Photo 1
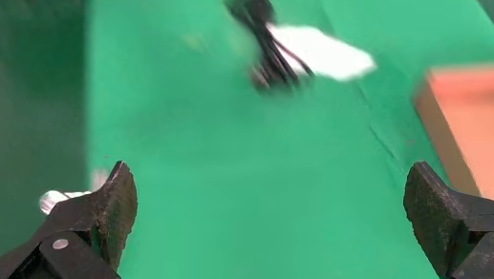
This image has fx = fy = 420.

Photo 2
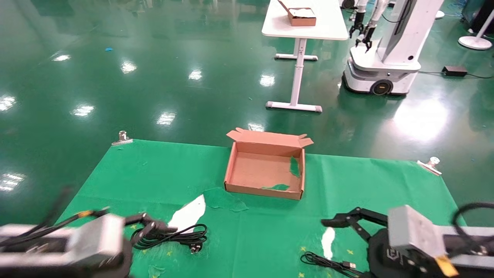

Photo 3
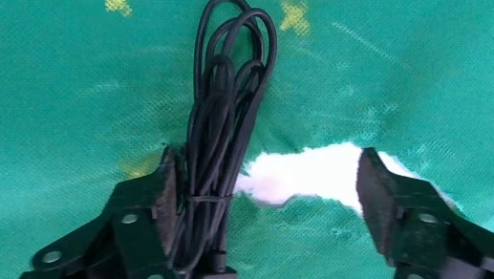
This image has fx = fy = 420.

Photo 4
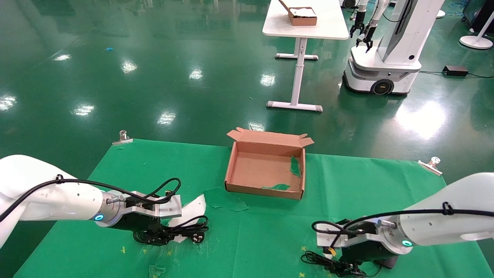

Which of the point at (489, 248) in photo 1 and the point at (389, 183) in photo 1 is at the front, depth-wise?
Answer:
The point at (489, 248) in photo 1
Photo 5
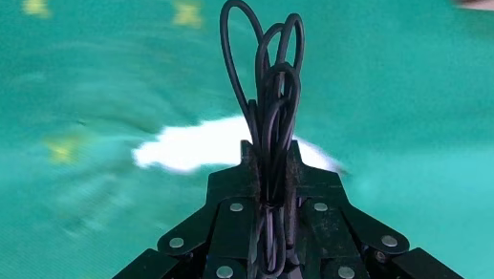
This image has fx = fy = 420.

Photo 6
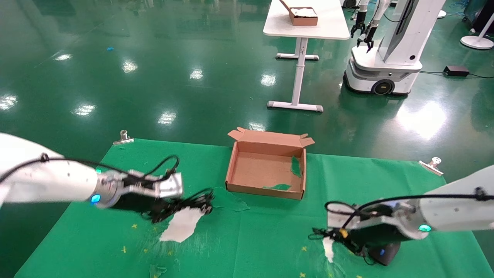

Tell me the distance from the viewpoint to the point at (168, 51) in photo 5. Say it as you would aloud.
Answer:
Twenty centimetres
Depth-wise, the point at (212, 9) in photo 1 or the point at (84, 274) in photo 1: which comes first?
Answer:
The point at (84, 274) in photo 1
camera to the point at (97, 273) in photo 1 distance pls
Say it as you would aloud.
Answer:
Nine centimetres
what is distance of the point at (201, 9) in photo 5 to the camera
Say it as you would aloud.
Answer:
Twenty centimetres
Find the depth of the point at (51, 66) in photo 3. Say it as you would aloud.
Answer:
Fifteen centimetres
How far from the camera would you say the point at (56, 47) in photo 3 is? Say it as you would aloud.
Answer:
Fifteen centimetres
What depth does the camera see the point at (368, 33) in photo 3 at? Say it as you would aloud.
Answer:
Seventeen centimetres
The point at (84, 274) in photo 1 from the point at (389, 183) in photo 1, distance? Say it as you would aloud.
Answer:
Forty centimetres
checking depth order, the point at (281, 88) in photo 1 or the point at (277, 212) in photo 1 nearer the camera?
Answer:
The point at (277, 212) in photo 1
